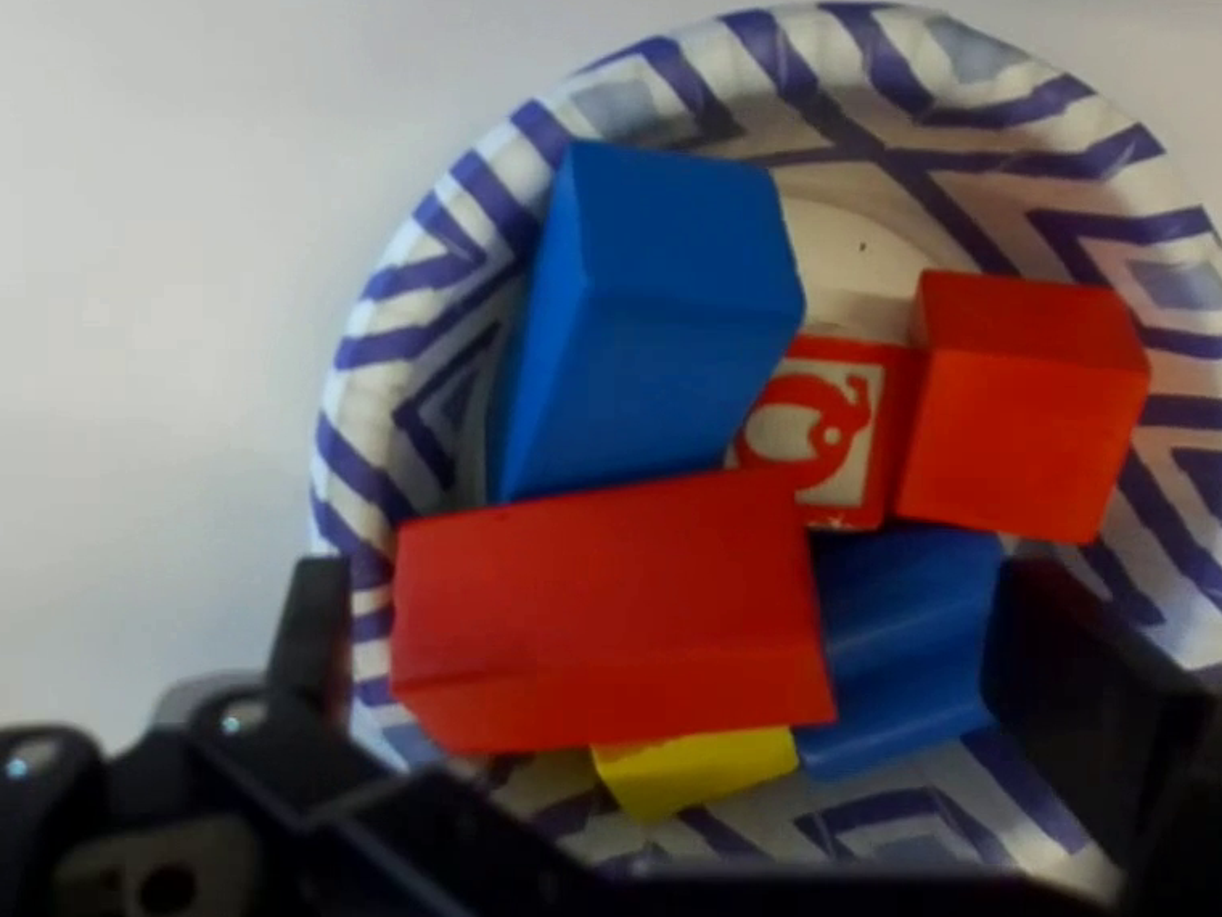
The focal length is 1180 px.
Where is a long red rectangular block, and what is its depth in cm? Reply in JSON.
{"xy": [602, 612], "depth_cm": 16.7}
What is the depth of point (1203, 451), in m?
0.189
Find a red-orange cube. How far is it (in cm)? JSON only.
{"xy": [1023, 409], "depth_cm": 17.6}
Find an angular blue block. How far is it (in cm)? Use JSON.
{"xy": [661, 312], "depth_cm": 15.8}
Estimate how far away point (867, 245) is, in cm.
20.7
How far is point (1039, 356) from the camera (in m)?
0.174
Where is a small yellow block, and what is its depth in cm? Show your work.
Position in the image: (698, 768)
Edges: (606, 785), (796, 764)
Span in pixels = sqrt((796 - 606)**2 + (785 - 764)**2) = 191 px
True span ~ 3.1 cm
Distance from the camera = focal length * true span / span in pixels = 1180 * 3.1 / 191 = 19.2 cm
